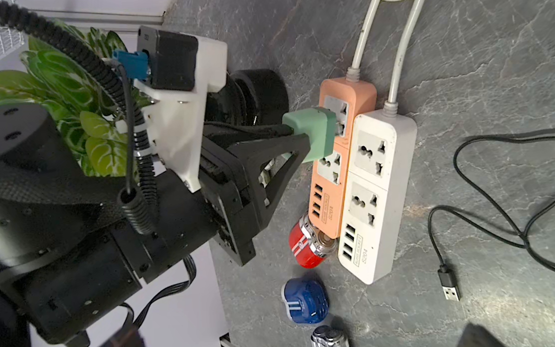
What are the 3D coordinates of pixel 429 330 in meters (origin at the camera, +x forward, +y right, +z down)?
(0.326, 0.149, 0.142)

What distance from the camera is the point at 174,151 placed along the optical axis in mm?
209

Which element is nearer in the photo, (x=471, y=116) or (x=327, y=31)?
(x=471, y=116)

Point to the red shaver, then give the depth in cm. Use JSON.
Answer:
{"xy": [303, 246], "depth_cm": 41.5}

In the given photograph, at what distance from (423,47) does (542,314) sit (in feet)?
0.688

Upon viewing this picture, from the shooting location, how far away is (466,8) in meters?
0.237

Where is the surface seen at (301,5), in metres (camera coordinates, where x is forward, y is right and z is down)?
(0.381, 0.029, -0.183)

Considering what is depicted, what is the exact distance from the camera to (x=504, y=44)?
0.727 ft

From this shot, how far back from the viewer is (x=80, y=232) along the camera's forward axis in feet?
0.560

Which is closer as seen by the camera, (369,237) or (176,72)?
(176,72)

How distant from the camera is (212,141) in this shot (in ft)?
0.781

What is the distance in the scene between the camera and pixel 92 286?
0.597 ft

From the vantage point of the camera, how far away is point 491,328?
274mm

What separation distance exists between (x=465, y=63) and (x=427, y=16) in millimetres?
49

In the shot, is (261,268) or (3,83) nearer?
(3,83)

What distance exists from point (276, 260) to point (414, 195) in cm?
29.0

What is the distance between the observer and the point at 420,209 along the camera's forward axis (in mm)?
305
